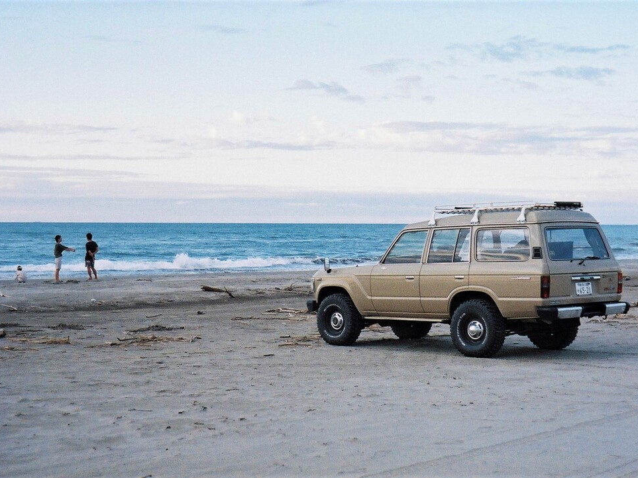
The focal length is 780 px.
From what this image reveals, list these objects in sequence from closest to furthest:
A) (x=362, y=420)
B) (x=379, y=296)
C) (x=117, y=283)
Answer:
(x=362, y=420)
(x=379, y=296)
(x=117, y=283)

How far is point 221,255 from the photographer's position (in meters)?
57.6

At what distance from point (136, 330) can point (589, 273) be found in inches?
319

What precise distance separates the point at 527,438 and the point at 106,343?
769cm

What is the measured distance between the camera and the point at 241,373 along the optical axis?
9.53 m

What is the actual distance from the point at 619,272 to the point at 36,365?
802cm

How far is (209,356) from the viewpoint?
11018 mm

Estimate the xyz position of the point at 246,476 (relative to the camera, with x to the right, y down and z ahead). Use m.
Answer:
(-0.51, 1.67, 5.48)

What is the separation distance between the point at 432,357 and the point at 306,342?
2.52m

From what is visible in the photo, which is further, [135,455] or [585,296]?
[585,296]

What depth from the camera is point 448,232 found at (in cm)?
1134

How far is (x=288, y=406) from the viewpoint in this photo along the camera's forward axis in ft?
25.1

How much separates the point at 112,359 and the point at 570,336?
670 centimetres

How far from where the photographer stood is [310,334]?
45.2 ft

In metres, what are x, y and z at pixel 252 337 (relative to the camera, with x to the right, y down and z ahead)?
(-1.14, 1.70, 13.42)

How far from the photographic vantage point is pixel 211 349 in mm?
11736

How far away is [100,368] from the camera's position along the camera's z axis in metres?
9.87

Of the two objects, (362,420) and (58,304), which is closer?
(362,420)

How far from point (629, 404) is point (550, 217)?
335cm

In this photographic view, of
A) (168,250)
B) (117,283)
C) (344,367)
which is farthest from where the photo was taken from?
(168,250)

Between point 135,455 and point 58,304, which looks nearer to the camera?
point 135,455

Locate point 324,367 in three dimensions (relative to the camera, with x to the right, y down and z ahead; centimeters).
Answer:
(8, 167, 1008)

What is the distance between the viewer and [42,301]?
2002 cm
